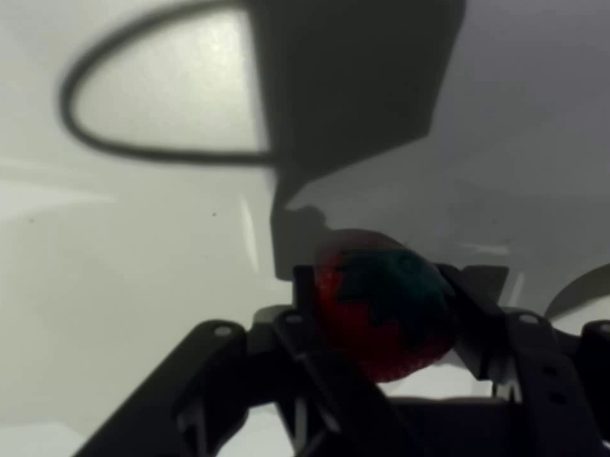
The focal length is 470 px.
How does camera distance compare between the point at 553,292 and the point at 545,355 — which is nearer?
the point at 545,355

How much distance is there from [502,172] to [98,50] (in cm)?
13.0

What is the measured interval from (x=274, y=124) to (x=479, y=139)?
0.207 ft

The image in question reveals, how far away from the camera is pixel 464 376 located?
193 mm

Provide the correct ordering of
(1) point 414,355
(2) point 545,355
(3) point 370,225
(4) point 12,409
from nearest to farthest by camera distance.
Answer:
(2) point 545,355
(1) point 414,355
(3) point 370,225
(4) point 12,409

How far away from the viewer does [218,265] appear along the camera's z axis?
175mm

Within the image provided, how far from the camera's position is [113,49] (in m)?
0.139

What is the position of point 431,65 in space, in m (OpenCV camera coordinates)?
(0.036, -0.047, 0.135)

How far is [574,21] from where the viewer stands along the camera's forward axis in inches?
5.00

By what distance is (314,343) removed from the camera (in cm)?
11.0

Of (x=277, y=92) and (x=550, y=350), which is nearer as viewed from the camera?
(x=550, y=350)

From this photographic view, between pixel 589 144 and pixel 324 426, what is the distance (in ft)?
0.384

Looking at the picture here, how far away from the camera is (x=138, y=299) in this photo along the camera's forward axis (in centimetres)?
18.5

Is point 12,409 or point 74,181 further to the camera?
point 12,409

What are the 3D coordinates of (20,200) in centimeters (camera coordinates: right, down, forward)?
(-10.3, -1.0, 16.7)

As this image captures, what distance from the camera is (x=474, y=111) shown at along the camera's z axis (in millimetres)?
140

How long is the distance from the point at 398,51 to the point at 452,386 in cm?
13.7

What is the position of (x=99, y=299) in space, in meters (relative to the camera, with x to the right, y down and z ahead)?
(-0.083, 0.029, 0.187)

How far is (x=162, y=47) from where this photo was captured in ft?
0.451

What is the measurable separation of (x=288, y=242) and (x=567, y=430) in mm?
106

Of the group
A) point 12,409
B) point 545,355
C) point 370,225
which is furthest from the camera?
point 12,409

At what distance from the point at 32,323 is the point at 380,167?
0.523 feet

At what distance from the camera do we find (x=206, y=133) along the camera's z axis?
0.491 feet
